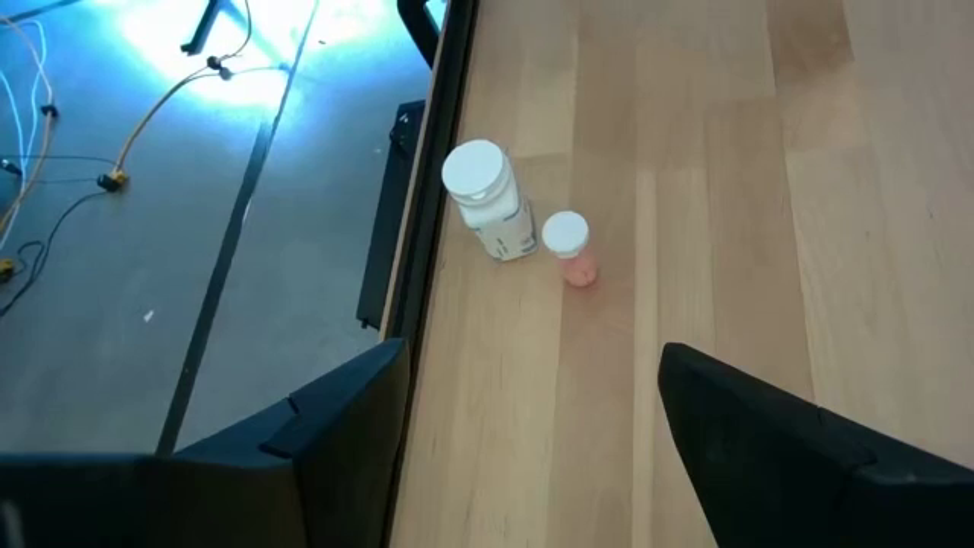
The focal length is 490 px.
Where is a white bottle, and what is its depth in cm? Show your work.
Pixel: (478, 174)
Opposite edges: (463, 215), (516, 189)
Span in pixels = √((516 − 463)² + (215 − 189)²) = 59 px
True span ≈ 3.6 cm
Distance = focal length × true span / span in pixels = 490 × 3.6 / 59 = 29.9 cm
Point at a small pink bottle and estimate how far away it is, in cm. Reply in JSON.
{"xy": [566, 227], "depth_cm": 28.2}
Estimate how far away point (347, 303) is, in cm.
146.6
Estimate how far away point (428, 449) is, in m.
0.322
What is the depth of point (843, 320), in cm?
27.3
